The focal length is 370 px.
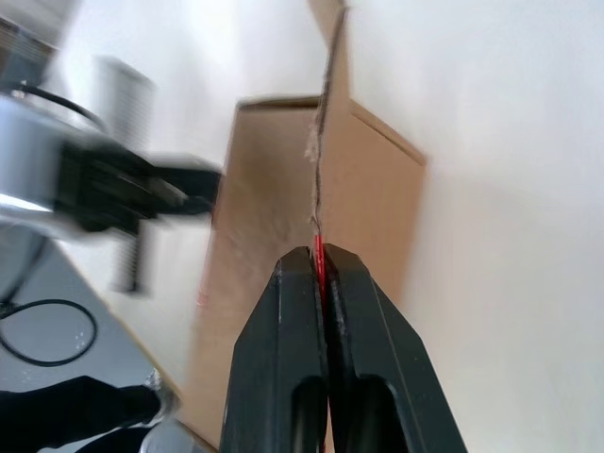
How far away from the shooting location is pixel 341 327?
0.208 ft

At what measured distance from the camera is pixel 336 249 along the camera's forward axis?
0.279 ft

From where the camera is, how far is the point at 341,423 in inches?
2.42

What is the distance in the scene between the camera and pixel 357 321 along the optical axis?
63 millimetres

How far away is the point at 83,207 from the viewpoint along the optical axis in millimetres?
167

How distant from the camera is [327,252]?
83 millimetres

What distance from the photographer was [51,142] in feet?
0.530

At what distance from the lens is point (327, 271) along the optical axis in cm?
7.8

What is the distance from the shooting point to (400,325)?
0.065 meters

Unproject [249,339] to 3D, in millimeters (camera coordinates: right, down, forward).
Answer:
(-8, 19, 63)

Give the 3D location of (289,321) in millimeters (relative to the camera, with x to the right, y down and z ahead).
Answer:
(-1, 16, 63)

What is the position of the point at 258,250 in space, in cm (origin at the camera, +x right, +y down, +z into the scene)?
(-1.4, 0.9, 13.3)
